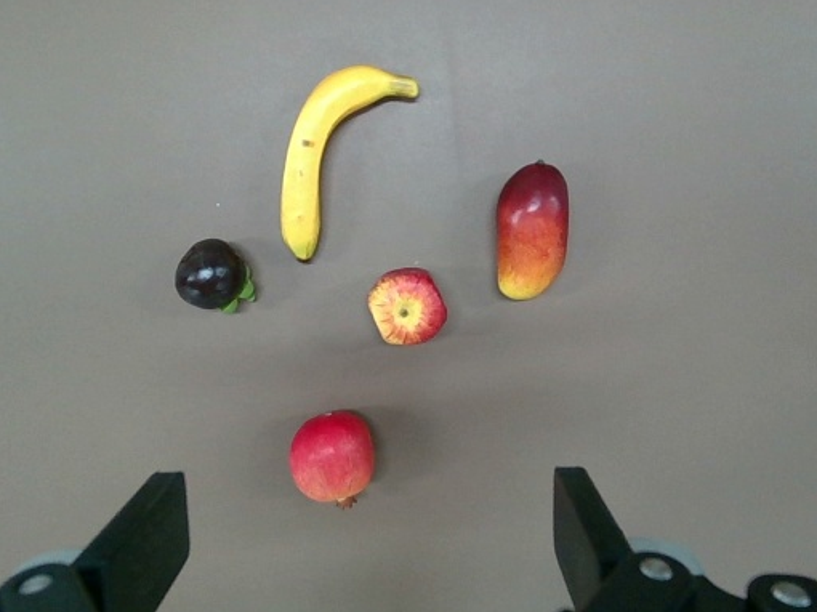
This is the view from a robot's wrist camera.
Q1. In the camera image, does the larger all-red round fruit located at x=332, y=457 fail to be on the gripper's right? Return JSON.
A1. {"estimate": "yes"}

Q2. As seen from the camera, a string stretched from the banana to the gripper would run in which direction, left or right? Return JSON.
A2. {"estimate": "right"}

